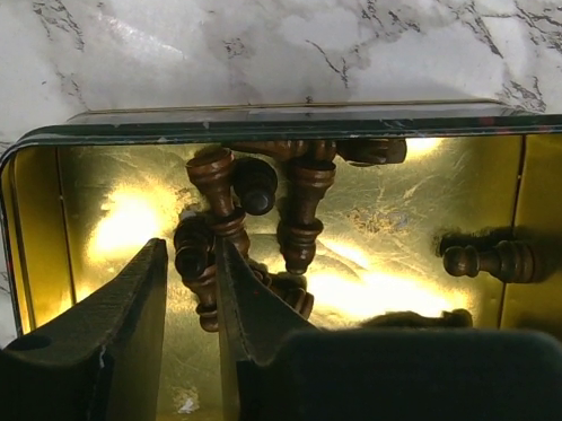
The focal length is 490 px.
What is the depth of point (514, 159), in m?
0.176
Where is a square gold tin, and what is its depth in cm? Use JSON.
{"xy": [510, 173], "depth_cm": 17.7}
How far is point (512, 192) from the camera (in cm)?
17.9
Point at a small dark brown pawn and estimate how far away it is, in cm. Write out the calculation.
Location: (254, 175)
Opposite edges: (234, 186), (275, 186)
Size in pixels = 275 − 234 = 41 px
Physical size ≈ 1.4 cm
Depth = focal length × physical size ÷ size in pixels = 490 × 1.4 ÷ 41 = 16.7 cm
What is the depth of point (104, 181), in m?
0.184
